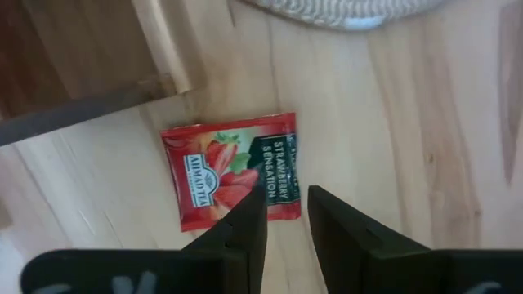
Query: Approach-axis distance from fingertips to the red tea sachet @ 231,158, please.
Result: 42 millimeters
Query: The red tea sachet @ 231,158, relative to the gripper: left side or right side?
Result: left
